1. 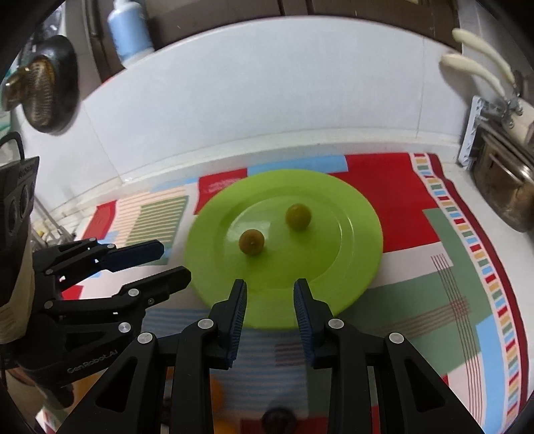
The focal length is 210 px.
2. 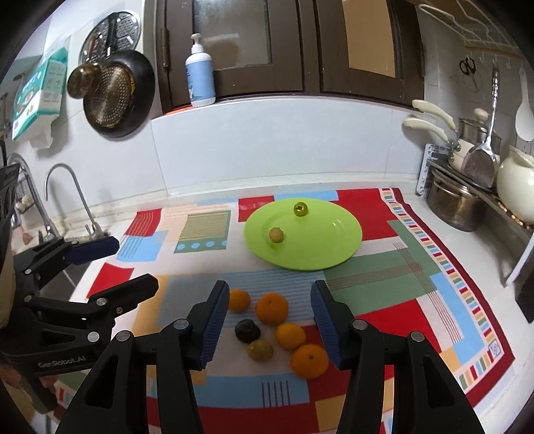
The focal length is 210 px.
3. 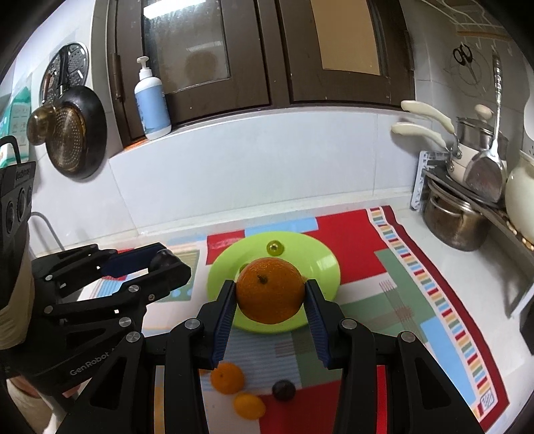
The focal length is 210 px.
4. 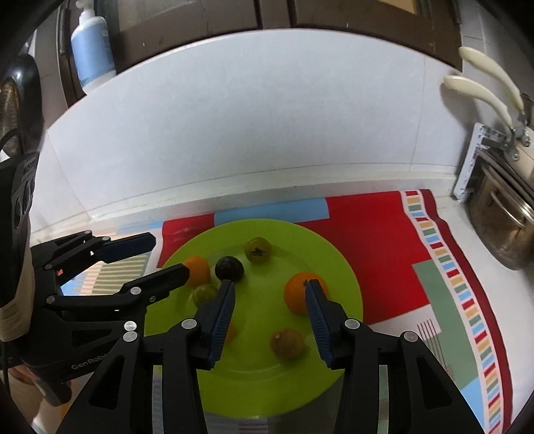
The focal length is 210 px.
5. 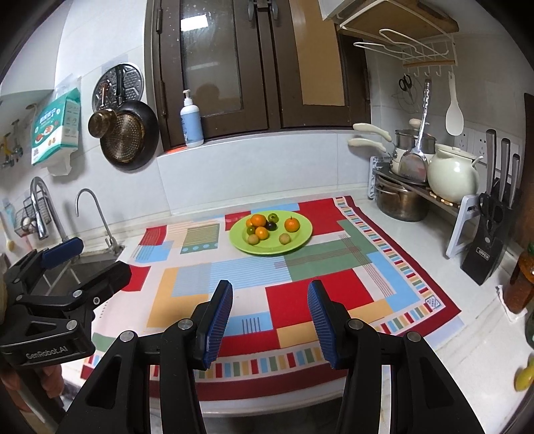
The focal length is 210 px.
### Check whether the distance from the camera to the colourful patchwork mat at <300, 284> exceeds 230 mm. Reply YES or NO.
YES

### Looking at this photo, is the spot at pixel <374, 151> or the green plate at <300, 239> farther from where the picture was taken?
The spot at pixel <374, 151>

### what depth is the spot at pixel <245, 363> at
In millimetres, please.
254 mm

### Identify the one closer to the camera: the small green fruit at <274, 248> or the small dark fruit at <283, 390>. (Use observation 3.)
The small dark fruit

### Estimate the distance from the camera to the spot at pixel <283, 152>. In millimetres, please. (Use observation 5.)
613 mm

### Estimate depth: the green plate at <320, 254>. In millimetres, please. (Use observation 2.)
336 mm

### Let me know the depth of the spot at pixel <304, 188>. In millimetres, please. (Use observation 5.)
682 mm

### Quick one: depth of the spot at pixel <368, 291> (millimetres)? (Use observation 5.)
348 mm

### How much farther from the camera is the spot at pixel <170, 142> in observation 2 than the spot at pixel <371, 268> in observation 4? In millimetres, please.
197 mm

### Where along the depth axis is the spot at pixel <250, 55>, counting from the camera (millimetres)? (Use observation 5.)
489 mm

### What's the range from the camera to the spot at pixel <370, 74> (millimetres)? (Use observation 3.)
344 mm

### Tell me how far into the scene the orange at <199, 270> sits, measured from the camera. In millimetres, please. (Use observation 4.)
202 mm

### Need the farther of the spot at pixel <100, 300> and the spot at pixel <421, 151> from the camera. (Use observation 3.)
The spot at pixel <421, 151>

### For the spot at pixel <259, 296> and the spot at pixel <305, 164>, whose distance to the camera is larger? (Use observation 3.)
The spot at pixel <305, 164>

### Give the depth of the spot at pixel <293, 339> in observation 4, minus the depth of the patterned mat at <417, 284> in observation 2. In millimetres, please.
-119 mm

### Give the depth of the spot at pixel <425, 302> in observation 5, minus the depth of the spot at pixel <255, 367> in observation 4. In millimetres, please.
142 mm

